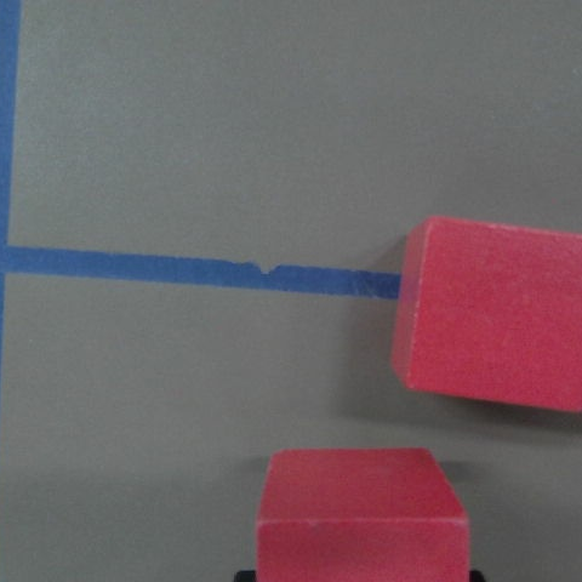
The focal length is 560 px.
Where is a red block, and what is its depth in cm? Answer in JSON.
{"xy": [352, 514], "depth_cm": 13.9}
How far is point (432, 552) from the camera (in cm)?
13.5
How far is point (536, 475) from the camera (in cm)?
20.9
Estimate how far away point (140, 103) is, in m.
0.210
